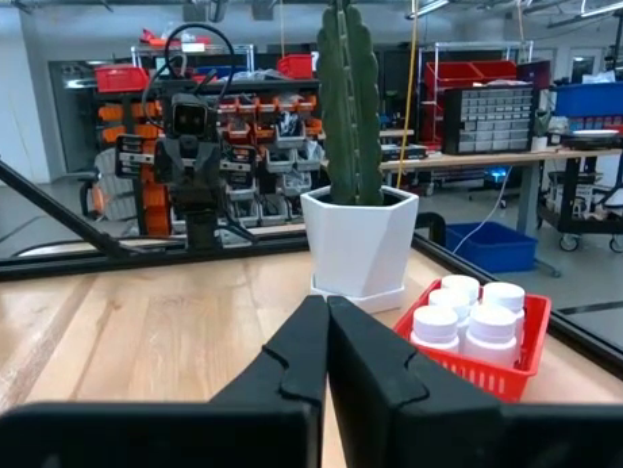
the depth at the point at (535, 207)? 3.13m
does the camera sit more than 1m from the point at (329, 138)
(yes/no) No
What depth does the camera see the point at (491, 112) at? 2.62m
